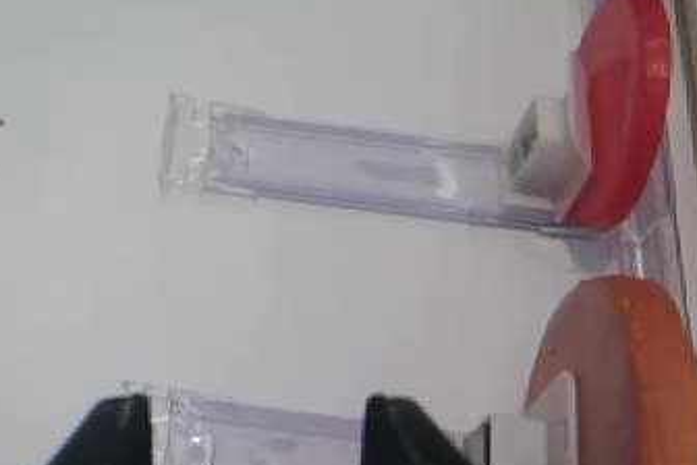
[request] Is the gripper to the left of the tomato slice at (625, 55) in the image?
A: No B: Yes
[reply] B
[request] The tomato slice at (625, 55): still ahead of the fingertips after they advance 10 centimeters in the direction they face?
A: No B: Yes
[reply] B
